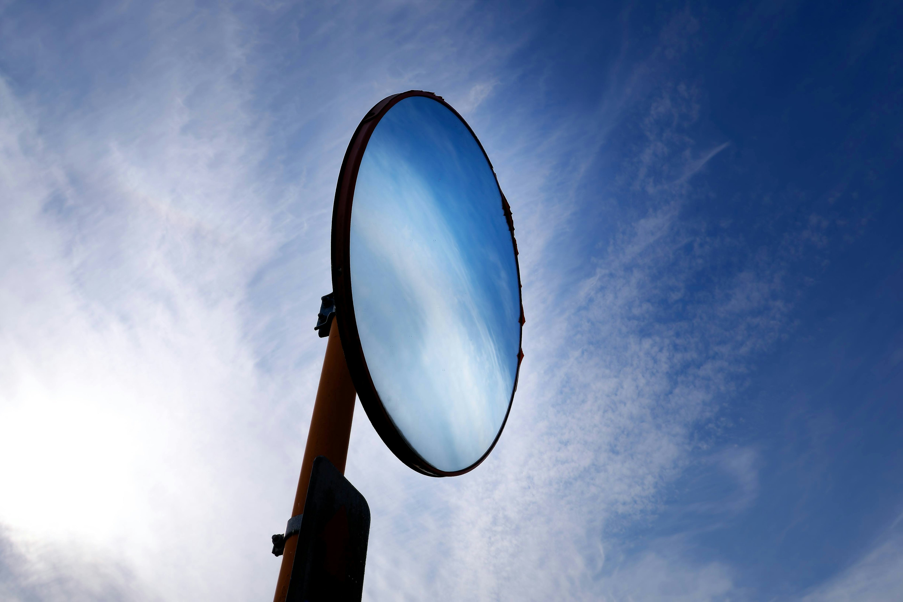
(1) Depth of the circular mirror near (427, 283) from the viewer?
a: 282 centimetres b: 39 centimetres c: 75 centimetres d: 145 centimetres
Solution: d
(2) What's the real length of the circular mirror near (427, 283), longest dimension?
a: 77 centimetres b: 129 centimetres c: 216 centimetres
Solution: a
